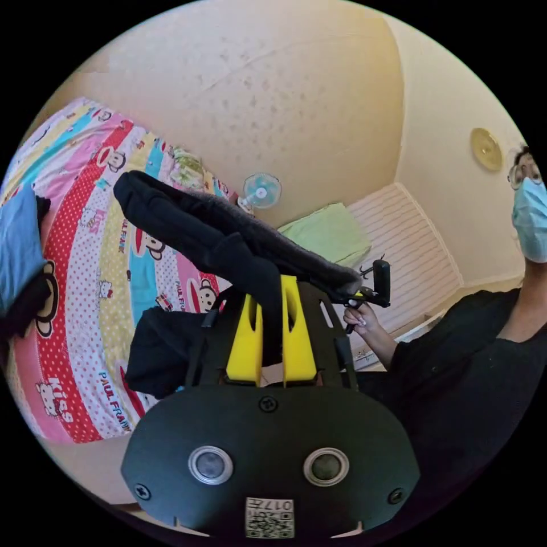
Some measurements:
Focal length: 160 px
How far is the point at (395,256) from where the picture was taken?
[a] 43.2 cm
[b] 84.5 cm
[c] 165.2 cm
[c]

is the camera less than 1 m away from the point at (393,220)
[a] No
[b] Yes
[a]

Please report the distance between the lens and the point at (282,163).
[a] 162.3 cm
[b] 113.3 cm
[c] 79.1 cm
[b]

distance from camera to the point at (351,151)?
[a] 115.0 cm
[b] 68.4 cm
[a]

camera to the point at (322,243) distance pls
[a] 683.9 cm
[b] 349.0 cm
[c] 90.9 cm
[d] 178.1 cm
[d]

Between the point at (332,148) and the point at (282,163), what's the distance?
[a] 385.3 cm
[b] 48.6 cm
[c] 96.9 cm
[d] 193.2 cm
[b]

